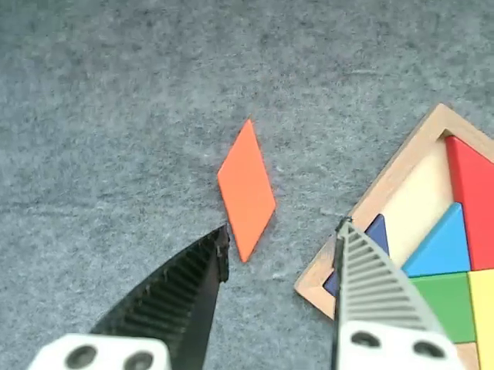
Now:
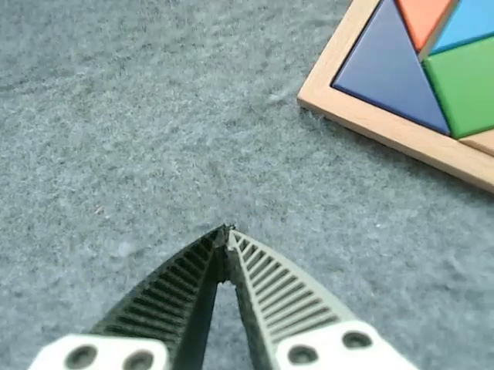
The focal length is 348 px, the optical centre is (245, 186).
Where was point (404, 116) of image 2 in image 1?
hidden
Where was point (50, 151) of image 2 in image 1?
[68, 279]
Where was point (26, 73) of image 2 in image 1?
[42, 194]
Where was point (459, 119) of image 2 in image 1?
hidden
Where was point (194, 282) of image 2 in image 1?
on the gripper
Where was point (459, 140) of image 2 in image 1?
hidden
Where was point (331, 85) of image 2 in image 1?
[323, 286]
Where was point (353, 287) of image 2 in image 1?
out of view
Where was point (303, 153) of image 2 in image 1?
[292, 326]
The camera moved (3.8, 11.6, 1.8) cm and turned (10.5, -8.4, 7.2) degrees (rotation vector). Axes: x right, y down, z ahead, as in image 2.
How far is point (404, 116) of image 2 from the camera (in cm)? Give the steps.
In image 1: hidden, so can't triangulate
Depth ≈ 13.3 cm
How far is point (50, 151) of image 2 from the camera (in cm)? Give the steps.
In image 1: (68, 279)
Lens distortion: small
Without the rotation = (68, 279) rotated by (-10.5, 8.4, -7.2) degrees = (135, 363)
Parallax in y = 363 - 151 = 212 px
Pixels from centre = 363 - 186 = 177 px
Depth = (focal length * move down - pixels from centre * move ahead) / parallax = (348 * 11.6 - 177 * 1.8) / 212 = (4036.8 - 318.6) / 212 = 3718.2 / 212 = 17.5 cm
